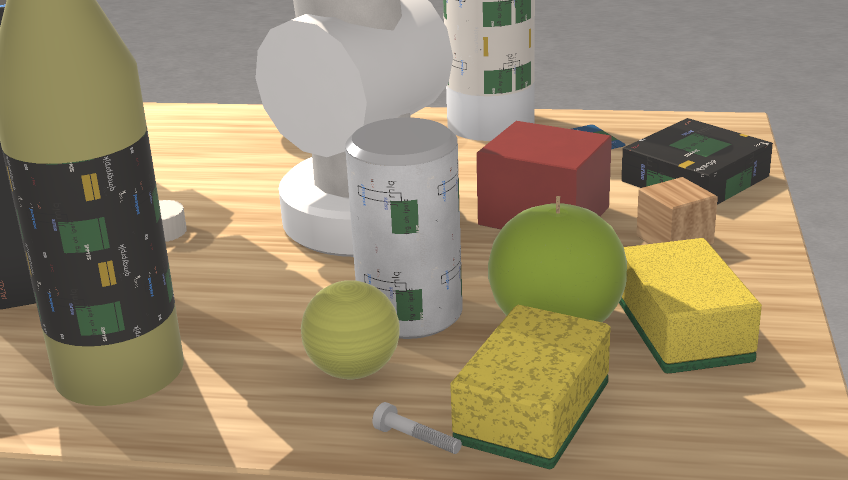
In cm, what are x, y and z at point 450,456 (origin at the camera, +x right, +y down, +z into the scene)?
(1.4, 11.3, 61.1)

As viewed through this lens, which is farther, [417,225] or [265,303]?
[265,303]

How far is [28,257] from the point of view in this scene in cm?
63.9

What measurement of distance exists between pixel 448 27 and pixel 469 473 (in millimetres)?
473

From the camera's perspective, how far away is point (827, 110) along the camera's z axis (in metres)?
2.701

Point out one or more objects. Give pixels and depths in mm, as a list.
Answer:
- can [408,219]: 674 mm
- cube [676,212]: 779 mm

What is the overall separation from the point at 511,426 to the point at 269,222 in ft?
1.092

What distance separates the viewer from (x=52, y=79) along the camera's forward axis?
580mm

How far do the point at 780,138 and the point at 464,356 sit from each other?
203.9 cm

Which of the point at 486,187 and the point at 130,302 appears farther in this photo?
the point at 486,187

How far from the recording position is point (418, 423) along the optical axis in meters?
0.620

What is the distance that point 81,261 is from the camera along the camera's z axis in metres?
0.623

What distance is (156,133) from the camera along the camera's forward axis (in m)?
1.037

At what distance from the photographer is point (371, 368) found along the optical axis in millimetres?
659

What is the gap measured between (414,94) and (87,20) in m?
0.267

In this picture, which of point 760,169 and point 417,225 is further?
point 760,169

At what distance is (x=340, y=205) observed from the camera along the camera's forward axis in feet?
2.649

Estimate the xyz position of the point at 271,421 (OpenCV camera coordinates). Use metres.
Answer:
(-0.084, 0.100, 0.645)
